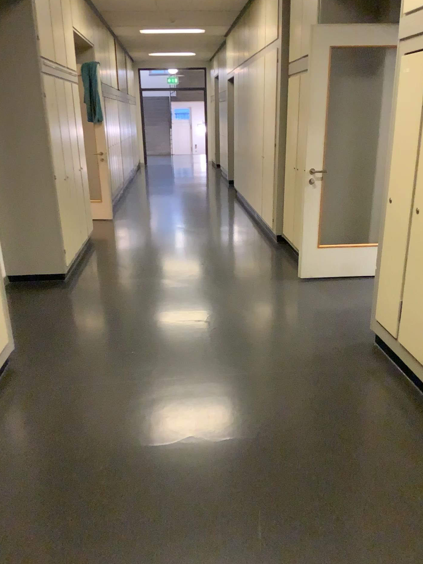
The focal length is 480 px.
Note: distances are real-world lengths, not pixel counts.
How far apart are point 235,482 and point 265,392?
706 mm

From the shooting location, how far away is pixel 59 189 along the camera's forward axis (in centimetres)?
466

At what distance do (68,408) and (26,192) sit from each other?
8.03 ft

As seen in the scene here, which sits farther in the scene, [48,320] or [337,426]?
[48,320]

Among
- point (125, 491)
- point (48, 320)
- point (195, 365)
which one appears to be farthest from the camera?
point (48, 320)

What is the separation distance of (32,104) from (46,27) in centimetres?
75

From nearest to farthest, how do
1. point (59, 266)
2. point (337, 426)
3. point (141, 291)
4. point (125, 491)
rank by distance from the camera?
point (125, 491) < point (337, 426) < point (141, 291) < point (59, 266)

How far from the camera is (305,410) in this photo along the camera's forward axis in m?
2.50

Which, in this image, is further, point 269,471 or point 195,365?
point 195,365

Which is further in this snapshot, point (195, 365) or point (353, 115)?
point (353, 115)

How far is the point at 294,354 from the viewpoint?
3078mm

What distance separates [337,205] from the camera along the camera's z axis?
448 centimetres

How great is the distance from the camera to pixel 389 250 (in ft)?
9.33

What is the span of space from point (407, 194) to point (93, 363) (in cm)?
213

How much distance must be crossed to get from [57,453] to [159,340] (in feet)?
3.96

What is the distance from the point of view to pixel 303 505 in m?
1.91

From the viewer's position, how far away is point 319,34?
12.5 feet

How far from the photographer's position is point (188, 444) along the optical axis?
2.27 meters

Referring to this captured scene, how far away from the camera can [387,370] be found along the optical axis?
285 centimetres

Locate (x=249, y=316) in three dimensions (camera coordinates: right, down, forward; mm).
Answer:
(292, 262, 3679)

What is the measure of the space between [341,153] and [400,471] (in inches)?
120

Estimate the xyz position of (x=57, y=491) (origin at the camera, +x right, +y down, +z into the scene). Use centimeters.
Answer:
(-64, 87, 201)

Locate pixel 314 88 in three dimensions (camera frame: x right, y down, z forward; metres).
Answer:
(0.86, -1.61, 3.95)
